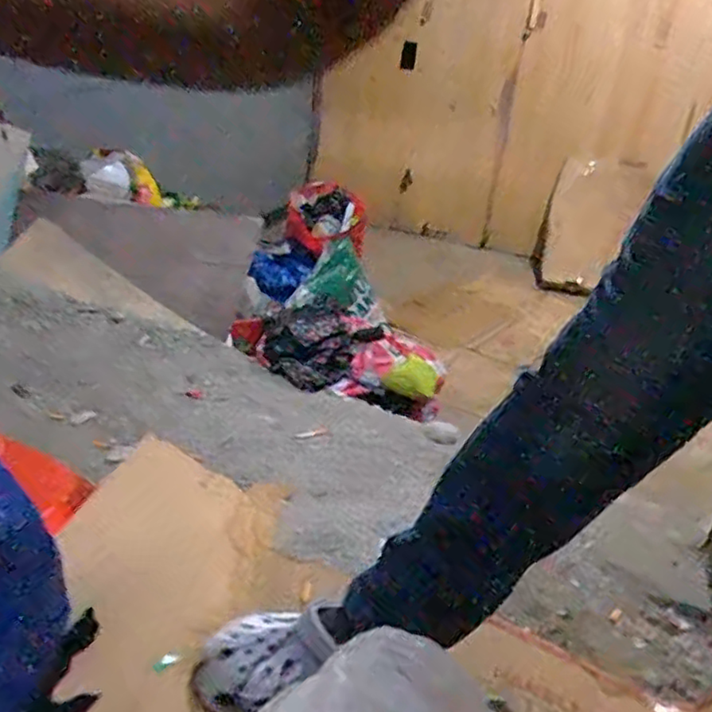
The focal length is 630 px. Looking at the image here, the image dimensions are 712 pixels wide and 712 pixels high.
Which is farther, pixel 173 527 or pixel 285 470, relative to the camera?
pixel 285 470

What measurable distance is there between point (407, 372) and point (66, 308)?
2.652 feet

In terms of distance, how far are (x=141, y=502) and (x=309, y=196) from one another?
5.369 ft

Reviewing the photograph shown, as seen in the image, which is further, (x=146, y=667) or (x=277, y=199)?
(x=277, y=199)

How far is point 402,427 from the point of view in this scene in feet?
4.161

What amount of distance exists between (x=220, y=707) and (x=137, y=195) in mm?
1891

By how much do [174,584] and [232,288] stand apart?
97.1cm

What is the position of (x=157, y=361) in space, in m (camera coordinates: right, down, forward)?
(-0.429, 0.013, 1.345)

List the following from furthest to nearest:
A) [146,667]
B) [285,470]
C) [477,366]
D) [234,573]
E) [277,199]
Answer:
[477,366]
[277,199]
[285,470]
[234,573]
[146,667]

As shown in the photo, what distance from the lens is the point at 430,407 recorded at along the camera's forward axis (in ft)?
4.822

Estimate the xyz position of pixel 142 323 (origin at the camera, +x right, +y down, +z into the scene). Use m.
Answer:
(-0.498, -0.075, 1.441)

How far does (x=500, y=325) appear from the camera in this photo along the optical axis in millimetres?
2730

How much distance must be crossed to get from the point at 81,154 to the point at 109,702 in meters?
1.677

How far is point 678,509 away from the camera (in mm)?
1023

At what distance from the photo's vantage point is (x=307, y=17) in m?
0.344

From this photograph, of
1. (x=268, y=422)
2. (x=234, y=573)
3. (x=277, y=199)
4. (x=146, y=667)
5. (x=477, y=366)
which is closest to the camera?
(x=146, y=667)

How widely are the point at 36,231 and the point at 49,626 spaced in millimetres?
1081

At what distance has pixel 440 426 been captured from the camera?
4.141 feet

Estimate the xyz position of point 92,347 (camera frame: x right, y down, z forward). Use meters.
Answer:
(-0.571, -0.018, 1.340)

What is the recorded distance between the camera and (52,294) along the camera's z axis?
142.9 centimetres

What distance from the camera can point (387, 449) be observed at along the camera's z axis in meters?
1.128

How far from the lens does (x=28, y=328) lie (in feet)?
4.401

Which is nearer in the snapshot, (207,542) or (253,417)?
(207,542)
